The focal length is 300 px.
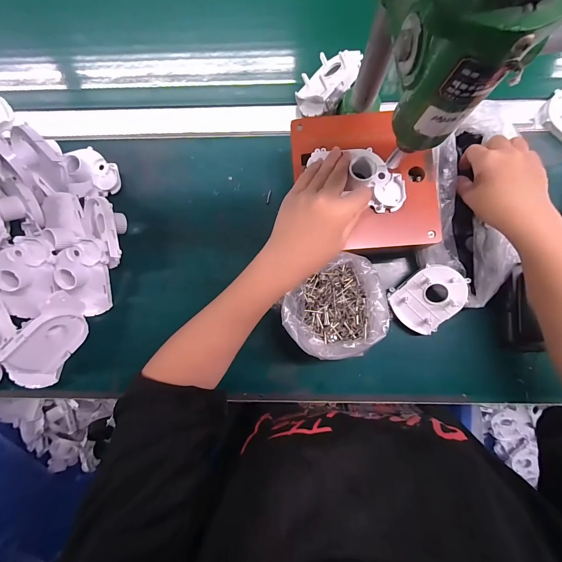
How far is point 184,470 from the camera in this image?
0.24m

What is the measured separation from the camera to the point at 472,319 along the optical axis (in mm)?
366

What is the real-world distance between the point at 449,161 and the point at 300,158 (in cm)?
16.9

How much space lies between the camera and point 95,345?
39.0 centimetres

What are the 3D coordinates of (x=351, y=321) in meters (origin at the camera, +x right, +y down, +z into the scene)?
(0.073, 0.042, 0.308)

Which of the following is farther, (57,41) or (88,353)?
(57,41)

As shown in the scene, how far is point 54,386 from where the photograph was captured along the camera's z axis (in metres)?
0.39

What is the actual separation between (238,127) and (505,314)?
499 mm

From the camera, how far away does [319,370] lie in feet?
1.23

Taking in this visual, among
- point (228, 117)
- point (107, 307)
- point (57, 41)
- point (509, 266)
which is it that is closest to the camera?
point (509, 266)

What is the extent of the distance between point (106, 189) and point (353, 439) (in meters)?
0.42

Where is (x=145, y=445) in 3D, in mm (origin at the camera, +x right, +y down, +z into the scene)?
(-117, 142, 258)

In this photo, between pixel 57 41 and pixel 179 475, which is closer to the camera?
pixel 179 475

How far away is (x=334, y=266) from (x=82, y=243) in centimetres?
29.8

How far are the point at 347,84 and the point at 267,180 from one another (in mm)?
145

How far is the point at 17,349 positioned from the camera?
0.33 meters

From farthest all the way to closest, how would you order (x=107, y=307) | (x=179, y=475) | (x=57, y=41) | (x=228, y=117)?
1. (x=57, y=41)
2. (x=228, y=117)
3. (x=107, y=307)
4. (x=179, y=475)

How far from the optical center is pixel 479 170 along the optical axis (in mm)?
317

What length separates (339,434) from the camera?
10.38 inches

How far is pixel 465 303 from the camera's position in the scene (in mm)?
348

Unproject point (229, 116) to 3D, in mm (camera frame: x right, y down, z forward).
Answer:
(-92, -291, 528)

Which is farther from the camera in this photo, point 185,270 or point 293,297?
point 185,270

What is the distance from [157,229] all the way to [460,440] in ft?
1.36
